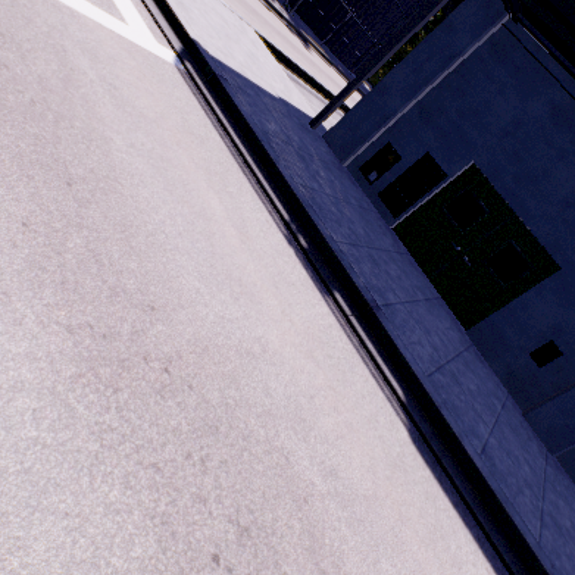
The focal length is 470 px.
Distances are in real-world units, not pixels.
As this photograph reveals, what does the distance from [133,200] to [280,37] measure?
18.3 m

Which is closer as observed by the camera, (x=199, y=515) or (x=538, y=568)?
(x=199, y=515)

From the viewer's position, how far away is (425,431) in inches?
240

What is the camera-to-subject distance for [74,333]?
126 inches

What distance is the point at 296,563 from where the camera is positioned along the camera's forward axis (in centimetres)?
337

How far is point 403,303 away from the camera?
8187mm

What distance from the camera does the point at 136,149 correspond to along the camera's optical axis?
5228 millimetres

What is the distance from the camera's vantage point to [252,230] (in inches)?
242

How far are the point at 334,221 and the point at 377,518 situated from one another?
5014mm

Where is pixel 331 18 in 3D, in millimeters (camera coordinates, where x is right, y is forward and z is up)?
(3401, 34479, 20351)

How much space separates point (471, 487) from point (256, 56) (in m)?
10.9

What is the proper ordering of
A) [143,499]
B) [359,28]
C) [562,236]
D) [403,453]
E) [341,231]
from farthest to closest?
[359,28], [562,236], [341,231], [403,453], [143,499]

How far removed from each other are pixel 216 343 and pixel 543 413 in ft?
26.6

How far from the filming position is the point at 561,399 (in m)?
9.21

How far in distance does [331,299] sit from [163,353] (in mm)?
3394

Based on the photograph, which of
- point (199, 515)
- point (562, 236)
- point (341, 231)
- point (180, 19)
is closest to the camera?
point (199, 515)

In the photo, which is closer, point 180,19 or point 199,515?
point 199,515

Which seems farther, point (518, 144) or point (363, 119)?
point (363, 119)

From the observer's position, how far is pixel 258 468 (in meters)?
3.66

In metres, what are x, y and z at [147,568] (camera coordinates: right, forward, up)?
(-0.73, 2.64, -1.49)

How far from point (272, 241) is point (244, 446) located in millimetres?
3258

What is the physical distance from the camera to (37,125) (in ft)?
13.9

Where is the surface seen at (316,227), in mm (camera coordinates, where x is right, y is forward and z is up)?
(477, 7254, 950)
